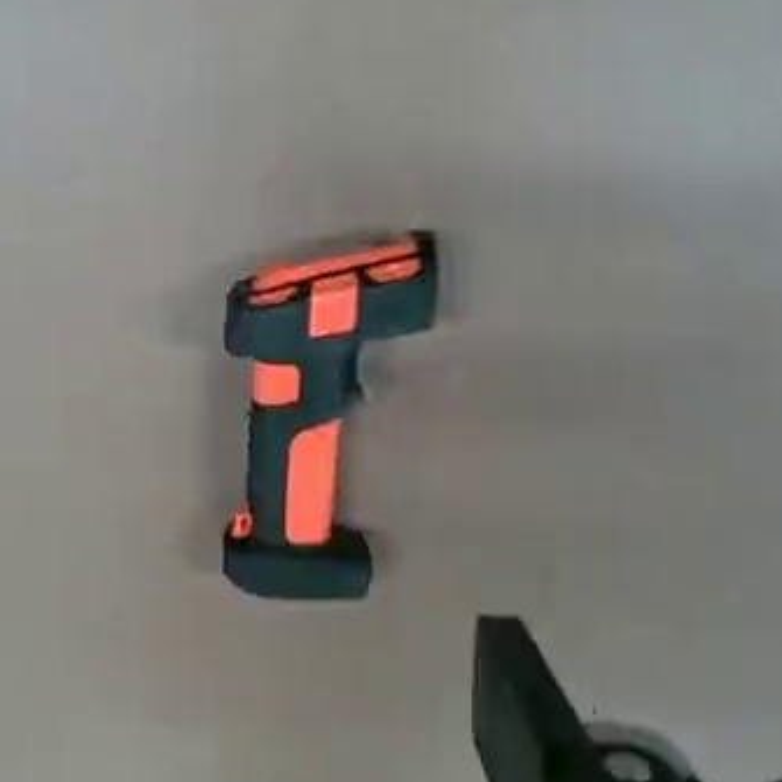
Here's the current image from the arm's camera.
The horizontal and vertical correction to target the orange-and-black scanner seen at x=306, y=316 is 2.5cm right and 2.6cm up.
Moving straight along its axis, the tool tip reaches the level of the orange-and-black scanner after 26.4cm.
